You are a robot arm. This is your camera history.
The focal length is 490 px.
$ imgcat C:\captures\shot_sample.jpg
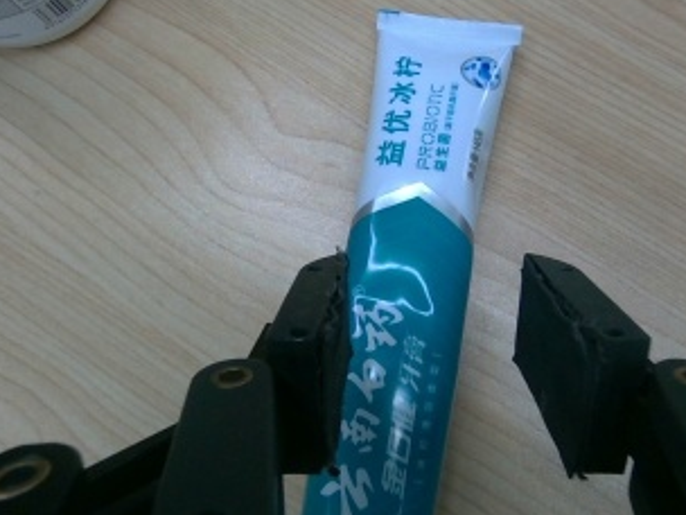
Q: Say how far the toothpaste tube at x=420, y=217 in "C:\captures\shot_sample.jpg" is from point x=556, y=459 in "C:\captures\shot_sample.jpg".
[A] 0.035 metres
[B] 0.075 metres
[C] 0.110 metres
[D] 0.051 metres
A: B
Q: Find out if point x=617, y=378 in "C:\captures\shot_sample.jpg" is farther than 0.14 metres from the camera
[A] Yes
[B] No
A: B
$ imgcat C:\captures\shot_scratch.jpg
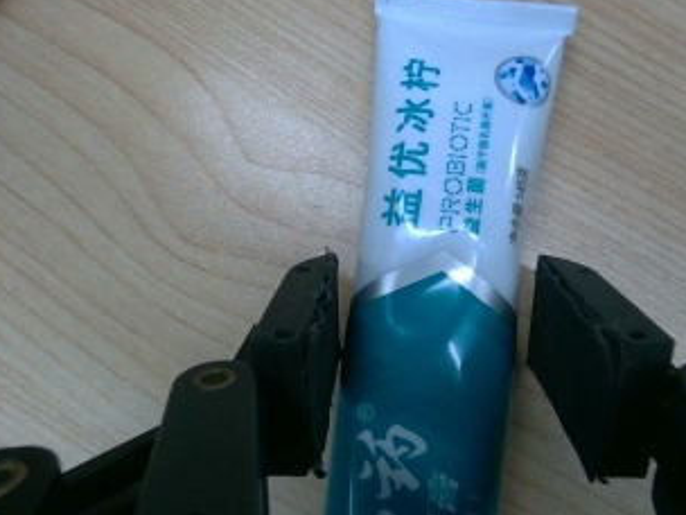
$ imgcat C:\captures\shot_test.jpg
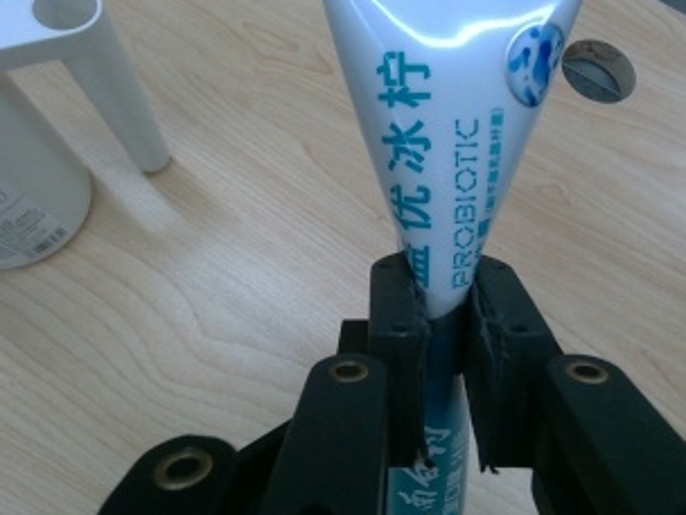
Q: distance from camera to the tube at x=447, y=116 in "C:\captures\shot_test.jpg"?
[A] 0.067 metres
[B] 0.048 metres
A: A
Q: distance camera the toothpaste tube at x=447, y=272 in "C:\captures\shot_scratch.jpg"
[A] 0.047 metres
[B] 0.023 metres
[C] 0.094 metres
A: C
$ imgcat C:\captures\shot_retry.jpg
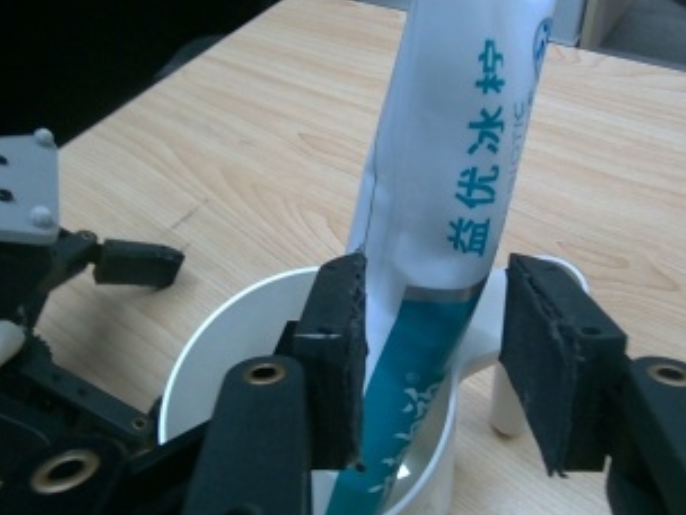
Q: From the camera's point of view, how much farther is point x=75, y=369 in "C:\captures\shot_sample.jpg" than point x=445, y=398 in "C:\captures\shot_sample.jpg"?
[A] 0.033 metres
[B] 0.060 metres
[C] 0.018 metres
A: A
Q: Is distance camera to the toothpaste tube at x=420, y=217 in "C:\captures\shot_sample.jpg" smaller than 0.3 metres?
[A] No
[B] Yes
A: B
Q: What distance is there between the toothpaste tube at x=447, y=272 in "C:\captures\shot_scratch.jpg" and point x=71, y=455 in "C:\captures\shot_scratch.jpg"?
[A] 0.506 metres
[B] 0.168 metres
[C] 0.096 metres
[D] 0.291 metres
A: C
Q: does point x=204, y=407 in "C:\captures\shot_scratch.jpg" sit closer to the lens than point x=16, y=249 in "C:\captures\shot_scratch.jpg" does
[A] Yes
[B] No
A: A
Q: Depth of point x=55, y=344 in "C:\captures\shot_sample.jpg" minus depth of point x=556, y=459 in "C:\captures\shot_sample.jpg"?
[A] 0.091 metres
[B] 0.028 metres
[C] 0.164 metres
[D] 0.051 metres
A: B
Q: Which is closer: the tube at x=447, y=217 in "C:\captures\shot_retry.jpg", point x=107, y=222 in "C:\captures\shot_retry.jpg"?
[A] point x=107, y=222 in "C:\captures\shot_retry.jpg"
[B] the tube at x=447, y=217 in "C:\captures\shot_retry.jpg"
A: B
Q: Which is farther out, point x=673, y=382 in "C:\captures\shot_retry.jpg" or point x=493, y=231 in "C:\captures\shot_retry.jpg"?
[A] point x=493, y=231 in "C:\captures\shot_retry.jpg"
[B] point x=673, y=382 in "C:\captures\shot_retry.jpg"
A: A
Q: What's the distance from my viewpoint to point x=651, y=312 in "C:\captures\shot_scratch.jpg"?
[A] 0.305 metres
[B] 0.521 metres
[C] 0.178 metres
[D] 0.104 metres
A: D
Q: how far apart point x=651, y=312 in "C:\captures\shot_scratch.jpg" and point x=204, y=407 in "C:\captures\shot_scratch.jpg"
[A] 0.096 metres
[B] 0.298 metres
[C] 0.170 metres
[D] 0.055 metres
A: A
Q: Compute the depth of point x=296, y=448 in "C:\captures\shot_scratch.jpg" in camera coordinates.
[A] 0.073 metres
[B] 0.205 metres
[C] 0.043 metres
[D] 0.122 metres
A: A
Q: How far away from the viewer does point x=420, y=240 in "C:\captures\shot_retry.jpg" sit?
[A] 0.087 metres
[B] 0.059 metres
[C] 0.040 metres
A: A
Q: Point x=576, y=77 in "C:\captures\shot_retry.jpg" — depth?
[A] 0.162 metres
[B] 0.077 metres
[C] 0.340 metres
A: C
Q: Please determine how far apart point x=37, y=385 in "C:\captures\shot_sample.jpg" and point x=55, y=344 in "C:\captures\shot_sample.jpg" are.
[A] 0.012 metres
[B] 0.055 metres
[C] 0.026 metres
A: A
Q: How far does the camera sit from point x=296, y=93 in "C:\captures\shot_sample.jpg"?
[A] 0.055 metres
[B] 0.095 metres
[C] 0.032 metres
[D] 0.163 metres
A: D
